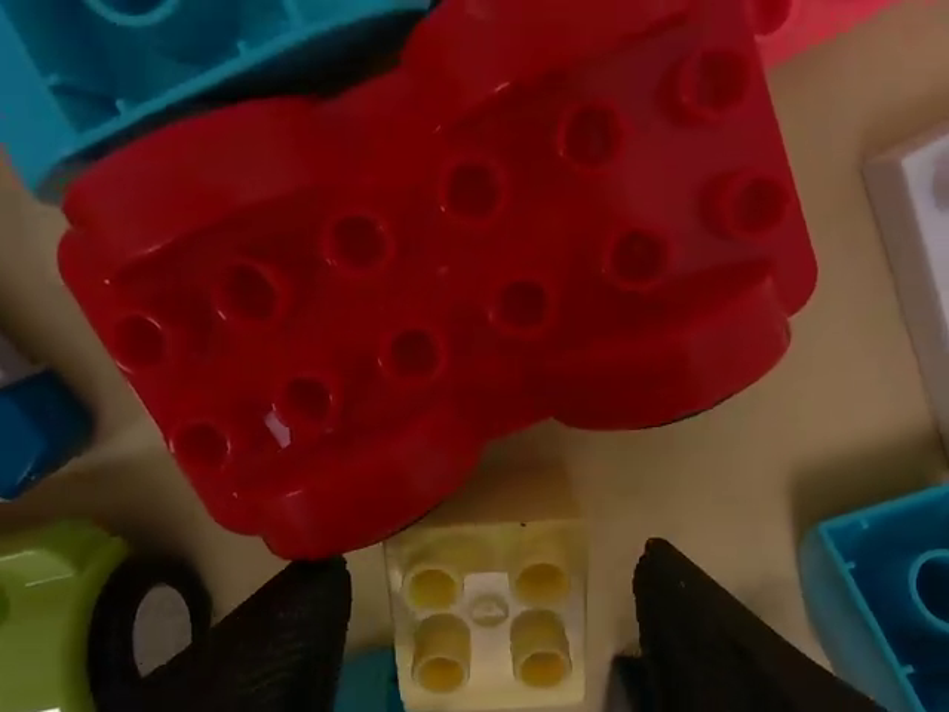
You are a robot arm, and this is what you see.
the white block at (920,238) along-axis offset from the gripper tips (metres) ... 0.022
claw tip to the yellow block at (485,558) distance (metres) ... 0.006
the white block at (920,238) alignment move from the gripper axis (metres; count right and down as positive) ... [+0.070, -0.050]
